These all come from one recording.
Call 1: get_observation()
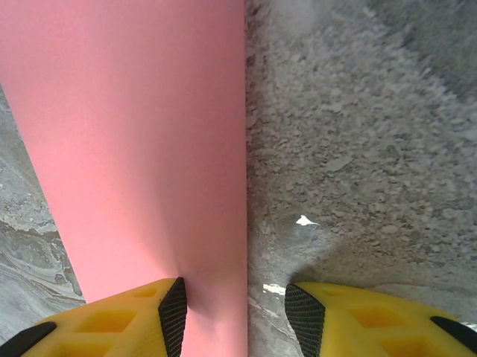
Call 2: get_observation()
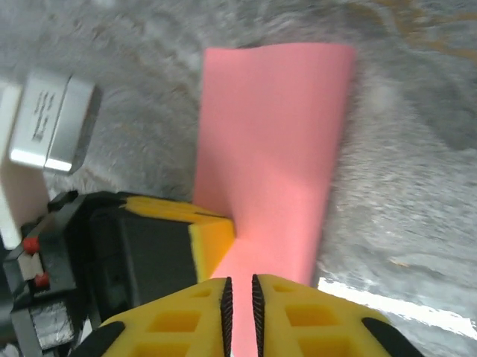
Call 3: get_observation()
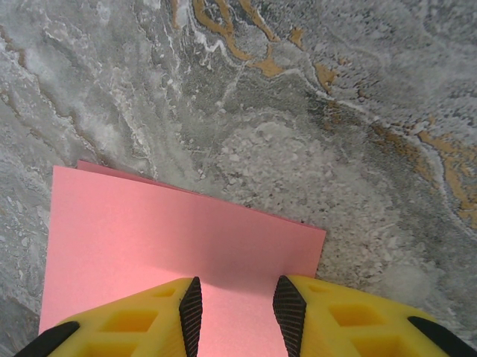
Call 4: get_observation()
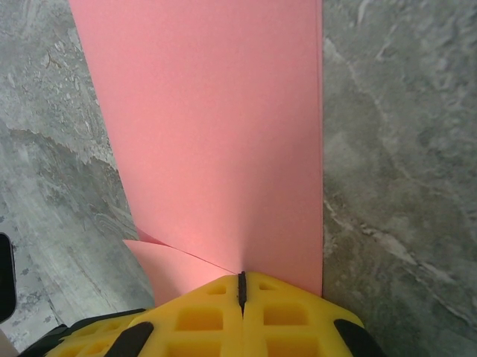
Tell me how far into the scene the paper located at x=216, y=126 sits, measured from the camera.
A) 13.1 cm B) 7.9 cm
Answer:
B
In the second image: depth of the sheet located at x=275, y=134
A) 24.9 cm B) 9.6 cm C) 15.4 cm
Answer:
C
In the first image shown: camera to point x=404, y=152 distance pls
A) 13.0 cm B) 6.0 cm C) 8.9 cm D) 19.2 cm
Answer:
B
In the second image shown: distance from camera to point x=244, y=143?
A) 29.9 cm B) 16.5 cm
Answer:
B
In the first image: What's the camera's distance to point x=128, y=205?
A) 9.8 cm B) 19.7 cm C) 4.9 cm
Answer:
A
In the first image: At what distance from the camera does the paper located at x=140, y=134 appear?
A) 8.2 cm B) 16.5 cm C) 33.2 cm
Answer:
A
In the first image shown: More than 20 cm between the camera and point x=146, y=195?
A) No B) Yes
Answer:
A
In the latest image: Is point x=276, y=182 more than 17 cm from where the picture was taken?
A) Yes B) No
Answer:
B
